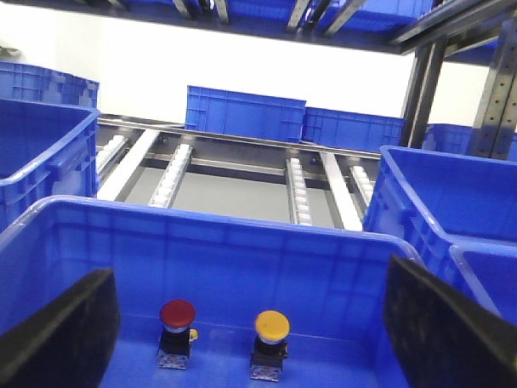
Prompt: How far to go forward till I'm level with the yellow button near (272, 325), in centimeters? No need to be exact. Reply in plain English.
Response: Moving straight along its axis, the tool tip reaches the level of the yellow button near (272, 325) after 28 centimeters.

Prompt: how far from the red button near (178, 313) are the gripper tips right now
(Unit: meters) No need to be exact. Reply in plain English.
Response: The separation between the fingertips and the red button near (178, 313) measures 0.37 meters.

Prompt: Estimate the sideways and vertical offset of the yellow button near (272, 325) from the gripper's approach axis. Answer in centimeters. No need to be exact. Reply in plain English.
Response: To center the yellow button near (272, 325) on the tool axis, the gripper moves 3 centimeters to the right and 24 centimeters down.

